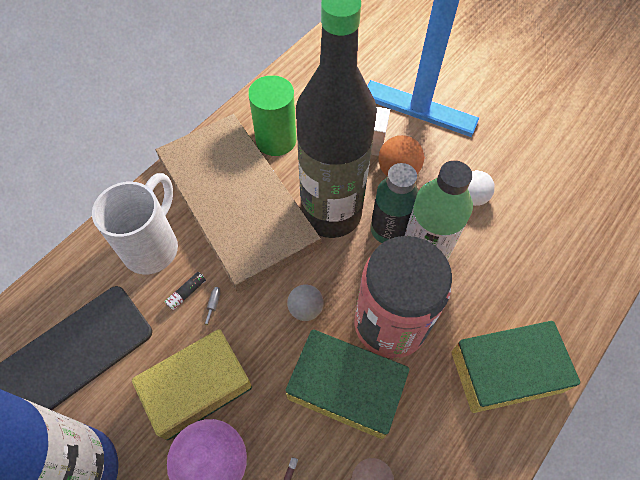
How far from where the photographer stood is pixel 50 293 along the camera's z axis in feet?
2.00

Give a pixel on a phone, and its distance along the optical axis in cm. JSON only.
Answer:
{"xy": [75, 350], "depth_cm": 57.0}

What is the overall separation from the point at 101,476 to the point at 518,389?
401 mm

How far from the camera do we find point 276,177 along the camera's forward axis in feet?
2.15

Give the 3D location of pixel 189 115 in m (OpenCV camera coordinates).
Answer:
(-0.393, -0.375, 1.602)

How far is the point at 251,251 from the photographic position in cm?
60.7

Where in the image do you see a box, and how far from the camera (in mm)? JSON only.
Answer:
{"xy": [238, 202], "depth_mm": 637}

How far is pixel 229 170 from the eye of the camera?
659 mm

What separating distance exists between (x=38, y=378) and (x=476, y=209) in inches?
21.00

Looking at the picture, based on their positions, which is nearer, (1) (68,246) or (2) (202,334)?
(2) (202,334)

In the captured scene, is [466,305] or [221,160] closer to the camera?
[466,305]

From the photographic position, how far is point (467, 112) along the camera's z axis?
29.02 inches

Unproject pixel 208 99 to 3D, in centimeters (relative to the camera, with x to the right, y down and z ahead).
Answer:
(-34.2, -43.1, 163.2)

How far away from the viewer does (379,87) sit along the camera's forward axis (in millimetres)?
742

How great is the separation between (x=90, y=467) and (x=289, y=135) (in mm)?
425

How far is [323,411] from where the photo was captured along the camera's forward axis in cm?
53.0

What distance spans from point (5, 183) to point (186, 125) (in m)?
0.52

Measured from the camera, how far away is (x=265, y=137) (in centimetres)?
66.9

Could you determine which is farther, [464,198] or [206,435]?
[464,198]
